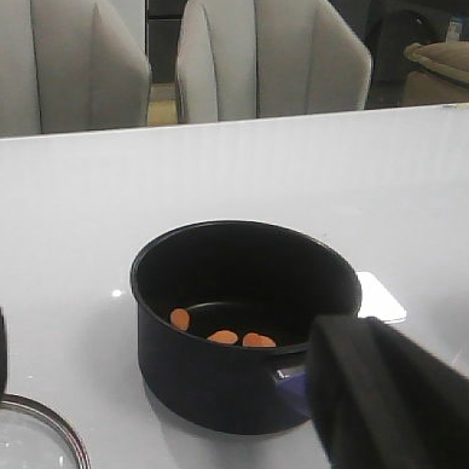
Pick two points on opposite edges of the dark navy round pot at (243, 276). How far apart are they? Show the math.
Actual size: about 17.7 cm
Edges: (245, 221), (245, 433)
Size in the image = 433 - 221 = 212 px
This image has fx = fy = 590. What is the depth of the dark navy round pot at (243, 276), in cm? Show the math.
Depth = focal length * actual size / size in the image = 590 * 17.7 / 212 = 49.3 cm
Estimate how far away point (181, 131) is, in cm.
97.5
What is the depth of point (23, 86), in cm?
138.5
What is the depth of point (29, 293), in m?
0.577
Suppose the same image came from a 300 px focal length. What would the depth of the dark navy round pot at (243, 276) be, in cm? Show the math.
Depth = focal length * actual size / size in the image = 300 * 17.7 / 212 = 25.0 cm
